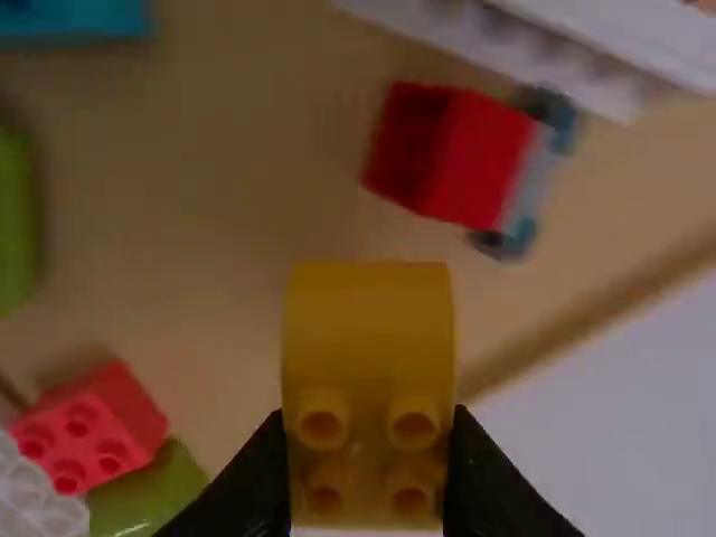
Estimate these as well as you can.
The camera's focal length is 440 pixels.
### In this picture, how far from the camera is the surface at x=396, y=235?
The range from the camera to the surface at x=396, y=235 is 14.4 cm.

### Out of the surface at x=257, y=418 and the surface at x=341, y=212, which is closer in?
Checking the surface at x=257, y=418 against the surface at x=341, y=212, the one with less depth is the surface at x=341, y=212.

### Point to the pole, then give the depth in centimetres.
I don't see the pole anywhere in the frame.

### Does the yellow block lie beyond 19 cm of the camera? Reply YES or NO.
NO

